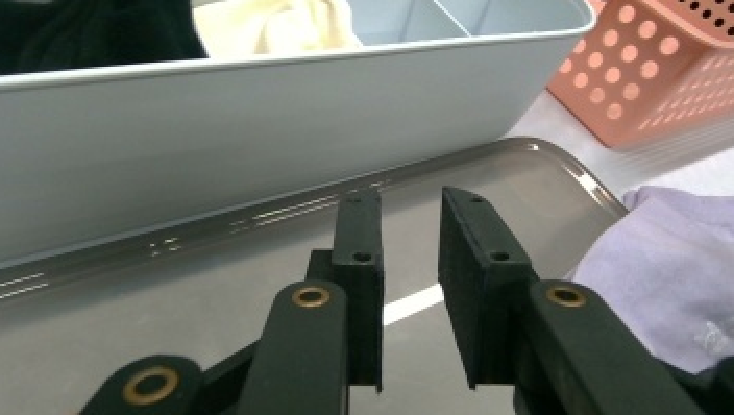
Range to pixel (488, 53)?
=> 17.6cm
dist pixel (303, 149) to the lilac cloth at (699, 288)?
=> 17.2cm
Depth estimate for the lilac cloth at (699, 288), please.
=> 18.8cm
